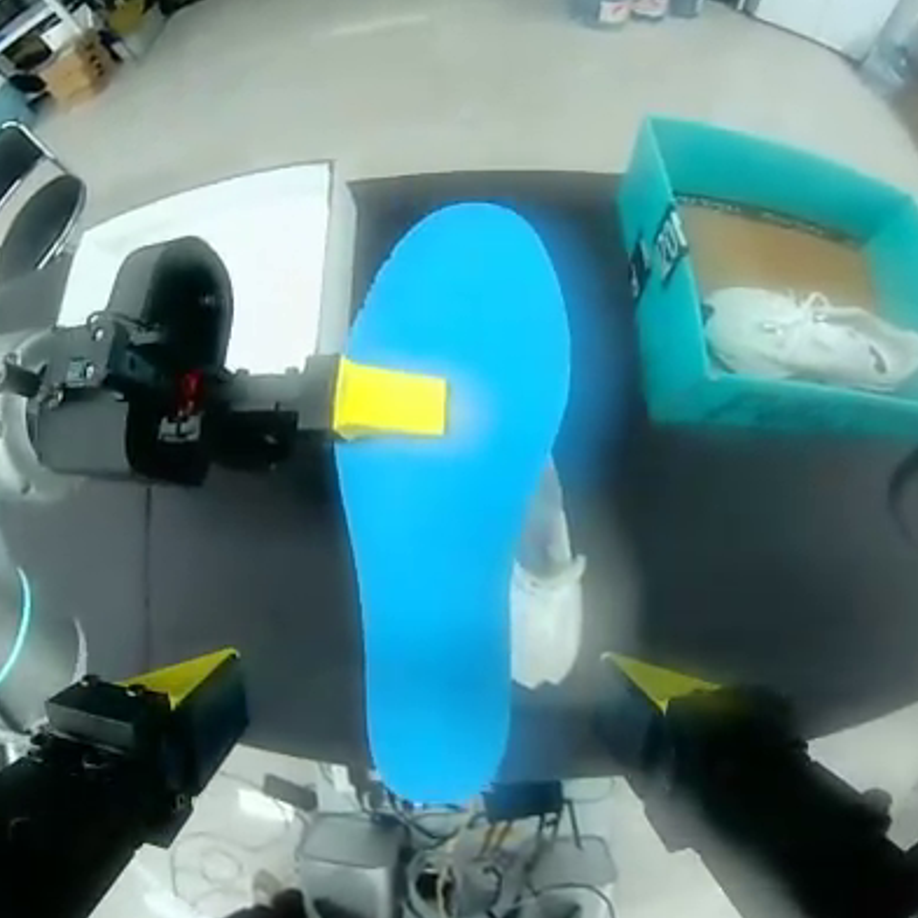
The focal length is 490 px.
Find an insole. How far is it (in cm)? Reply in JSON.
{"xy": [466, 307], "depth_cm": 18.6}
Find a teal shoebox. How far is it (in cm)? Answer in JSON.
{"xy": [683, 162], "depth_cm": 40.4}
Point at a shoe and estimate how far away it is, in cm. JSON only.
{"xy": [765, 335], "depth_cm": 39.4}
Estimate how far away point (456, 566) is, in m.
0.180
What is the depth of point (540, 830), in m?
1.001
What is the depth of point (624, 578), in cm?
46.6
